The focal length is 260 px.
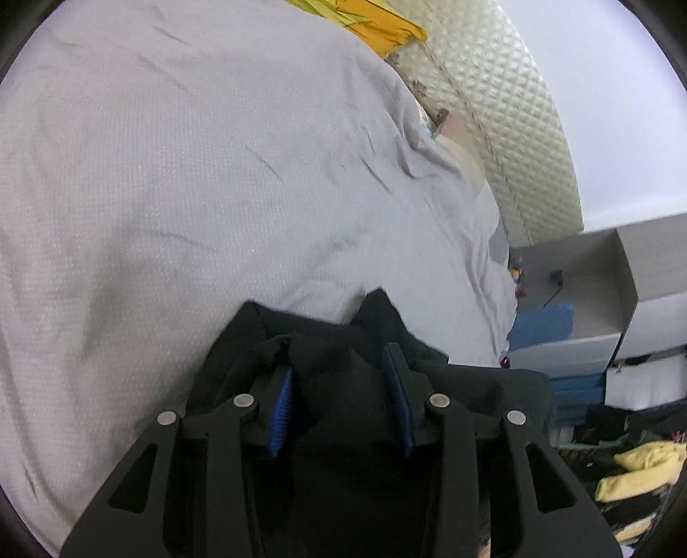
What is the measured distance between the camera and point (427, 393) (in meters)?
0.08

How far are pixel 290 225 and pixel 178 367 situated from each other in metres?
0.19

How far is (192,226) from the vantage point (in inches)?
8.10

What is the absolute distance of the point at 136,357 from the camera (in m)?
0.15

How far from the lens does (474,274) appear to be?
65.1 centimetres

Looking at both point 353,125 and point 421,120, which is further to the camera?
point 421,120

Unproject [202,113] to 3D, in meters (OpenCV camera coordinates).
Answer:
(-0.150, -0.183, 0.215)

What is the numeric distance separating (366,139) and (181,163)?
0.980 feet

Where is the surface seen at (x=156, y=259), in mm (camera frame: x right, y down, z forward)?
(-145, -18, 171)

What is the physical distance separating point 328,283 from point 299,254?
0.168ft

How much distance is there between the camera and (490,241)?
79.9cm

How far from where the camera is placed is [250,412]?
7.0cm

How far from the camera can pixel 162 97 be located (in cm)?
18.0

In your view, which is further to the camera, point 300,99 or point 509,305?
point 509,305

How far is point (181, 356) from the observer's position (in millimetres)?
178

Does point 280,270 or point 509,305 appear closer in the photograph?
point 280,270

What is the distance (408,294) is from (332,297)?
17.6 centimetres

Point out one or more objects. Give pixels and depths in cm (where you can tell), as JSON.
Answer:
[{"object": "quilted cream mattress", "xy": [515, 128], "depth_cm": 70.4}, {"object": "yellow cloth", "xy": [378, 21]}, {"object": "black garment", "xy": [343, 343]}, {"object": "grey bed sheet", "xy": [193, 171], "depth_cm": 21.2}]
